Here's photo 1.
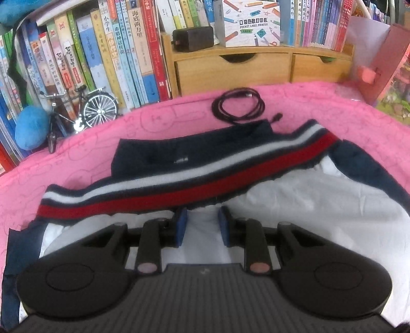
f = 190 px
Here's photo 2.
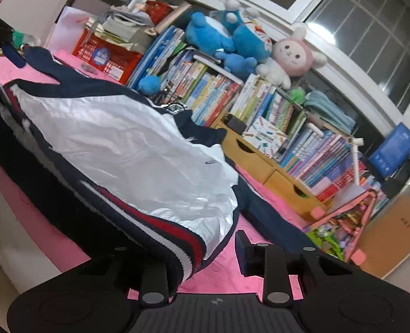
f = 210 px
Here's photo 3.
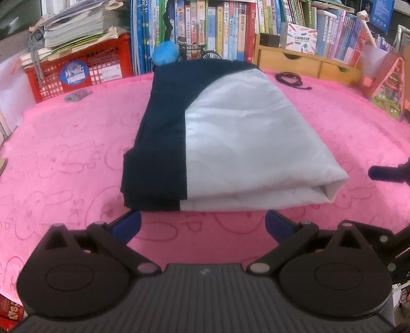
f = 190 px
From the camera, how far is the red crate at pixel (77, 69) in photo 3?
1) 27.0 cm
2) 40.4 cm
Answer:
2) 40.4 cm
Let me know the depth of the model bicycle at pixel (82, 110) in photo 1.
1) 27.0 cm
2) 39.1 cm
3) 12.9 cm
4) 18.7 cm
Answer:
1) 27.0 cm
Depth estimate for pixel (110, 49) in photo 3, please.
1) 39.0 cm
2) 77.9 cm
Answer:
1) 39.0 cm
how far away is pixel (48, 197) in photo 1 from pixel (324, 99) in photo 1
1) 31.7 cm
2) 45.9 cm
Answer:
2) 45.9 cm
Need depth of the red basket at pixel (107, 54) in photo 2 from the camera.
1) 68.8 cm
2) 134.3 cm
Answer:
1) 68.8 cm
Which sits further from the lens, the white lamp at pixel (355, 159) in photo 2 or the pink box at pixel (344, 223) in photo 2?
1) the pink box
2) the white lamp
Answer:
2) the white lamp
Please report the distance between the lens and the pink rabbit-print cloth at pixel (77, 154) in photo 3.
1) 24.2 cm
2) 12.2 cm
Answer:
1) 24.2 cm
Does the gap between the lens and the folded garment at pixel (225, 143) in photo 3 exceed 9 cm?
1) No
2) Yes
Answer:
2) Yes
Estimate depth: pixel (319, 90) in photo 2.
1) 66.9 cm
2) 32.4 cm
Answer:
1) 66.9 cm
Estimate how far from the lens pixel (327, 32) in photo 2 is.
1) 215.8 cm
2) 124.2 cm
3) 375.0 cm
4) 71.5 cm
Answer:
4) 71.5 cm
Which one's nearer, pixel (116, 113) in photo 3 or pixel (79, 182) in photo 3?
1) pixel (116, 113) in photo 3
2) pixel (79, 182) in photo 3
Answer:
2) pixel (79, 182) in photo 3
